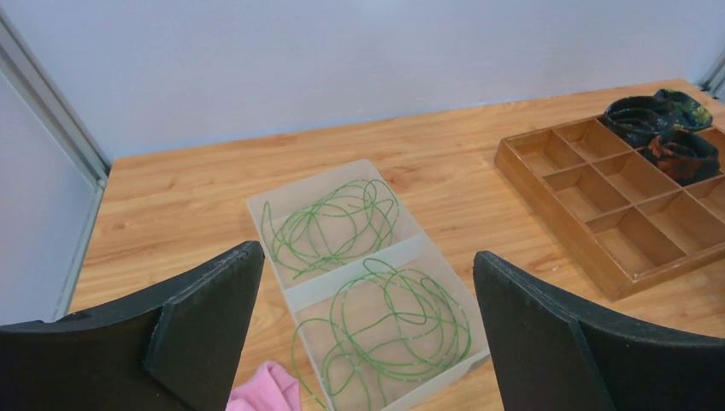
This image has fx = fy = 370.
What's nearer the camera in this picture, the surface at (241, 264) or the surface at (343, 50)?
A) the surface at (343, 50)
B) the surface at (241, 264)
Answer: B
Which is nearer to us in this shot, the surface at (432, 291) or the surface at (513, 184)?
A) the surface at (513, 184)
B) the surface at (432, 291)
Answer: B
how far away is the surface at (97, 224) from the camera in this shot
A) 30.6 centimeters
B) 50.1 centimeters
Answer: B
